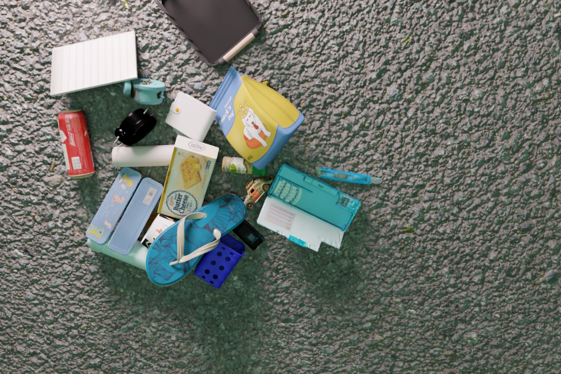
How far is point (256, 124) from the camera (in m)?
1.074
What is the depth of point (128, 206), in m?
1.196
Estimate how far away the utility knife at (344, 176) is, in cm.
122.2
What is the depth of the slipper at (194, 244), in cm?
114.4
